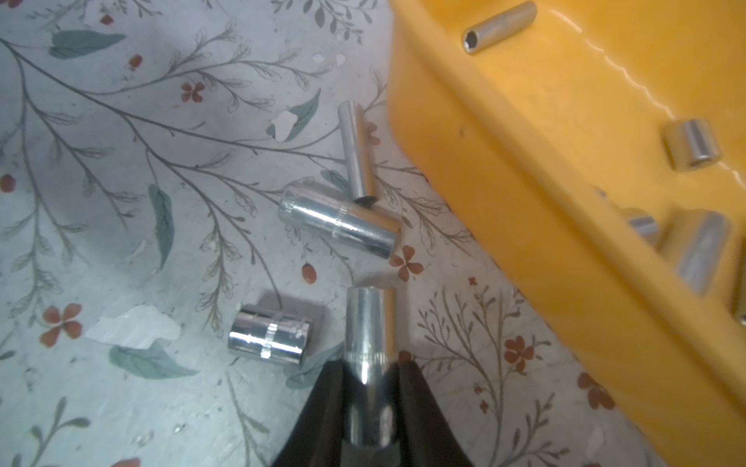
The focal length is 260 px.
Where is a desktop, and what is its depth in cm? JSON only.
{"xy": [121, 242], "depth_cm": 10.9}
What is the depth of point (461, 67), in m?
0.063
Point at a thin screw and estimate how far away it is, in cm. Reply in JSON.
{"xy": [356, 152], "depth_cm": 12.0}
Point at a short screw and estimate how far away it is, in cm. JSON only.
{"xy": [269, 337], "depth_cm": 9.0}
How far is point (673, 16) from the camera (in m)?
0.131
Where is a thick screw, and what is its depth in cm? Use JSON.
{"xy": [339, 220], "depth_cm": 10.4}
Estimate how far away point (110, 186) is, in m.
0.115
